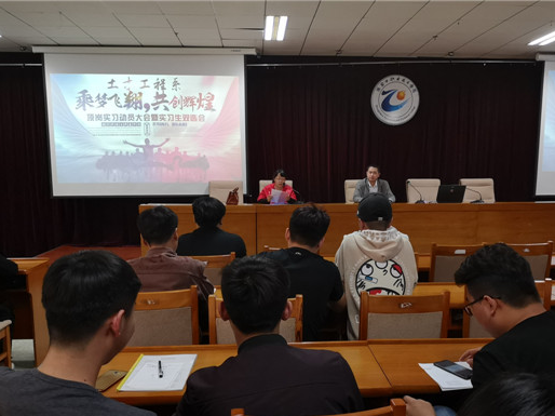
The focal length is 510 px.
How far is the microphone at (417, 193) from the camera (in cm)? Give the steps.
Edges: (409, 179), (409, 202)
Actual size across the view ≈ 31.6 cm
Size in the image = 202 - 179 = 23 px
Distance = focal length × actual size / size in the image = 510 × 31.6 / 23 = 700.7 cm
